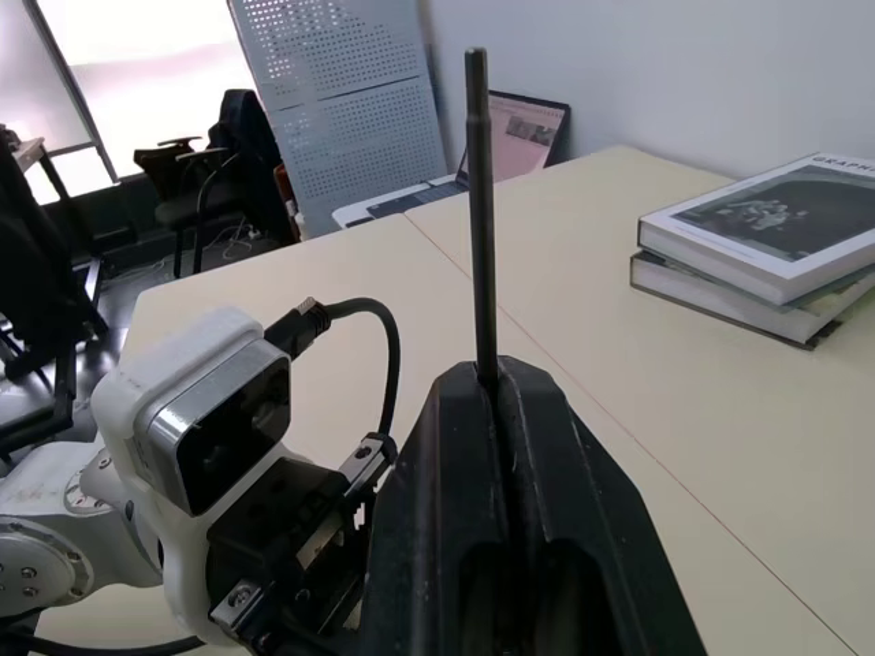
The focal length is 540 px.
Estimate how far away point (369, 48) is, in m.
1.35
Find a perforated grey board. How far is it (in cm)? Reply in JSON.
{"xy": [343, 103], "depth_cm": 140.1}
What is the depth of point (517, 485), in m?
0.07
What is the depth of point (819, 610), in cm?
25.6
